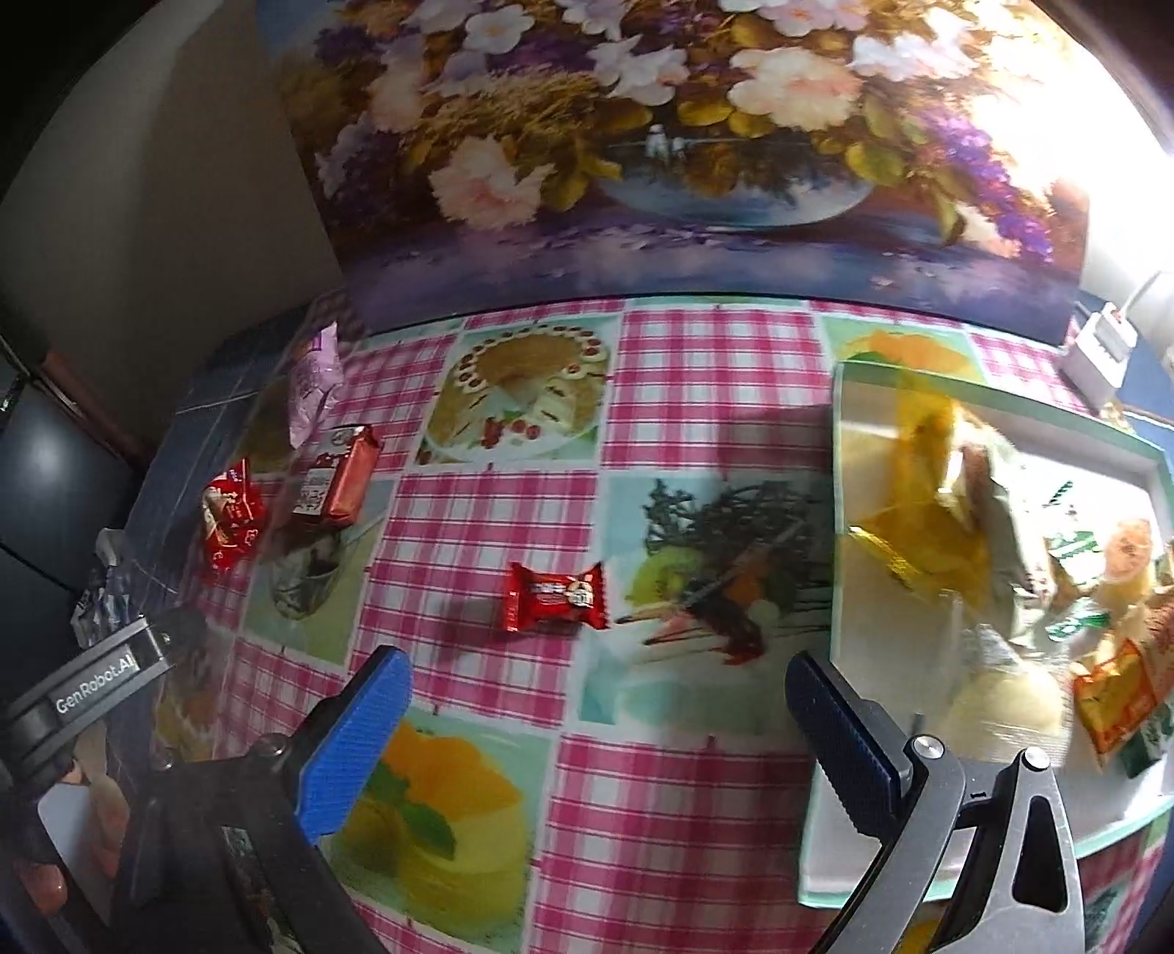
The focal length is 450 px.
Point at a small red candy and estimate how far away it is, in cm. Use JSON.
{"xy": [555, 598], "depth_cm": 18.1}
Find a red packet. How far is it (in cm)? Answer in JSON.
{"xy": [232, 517], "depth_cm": 23.6}
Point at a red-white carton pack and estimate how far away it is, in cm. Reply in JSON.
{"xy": [337, 477], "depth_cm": 23.5}
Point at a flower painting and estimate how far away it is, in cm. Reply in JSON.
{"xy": [659, 147], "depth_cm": 19.6}
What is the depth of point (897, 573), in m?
0.139
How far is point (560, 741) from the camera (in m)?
0.171
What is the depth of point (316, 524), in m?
0.223
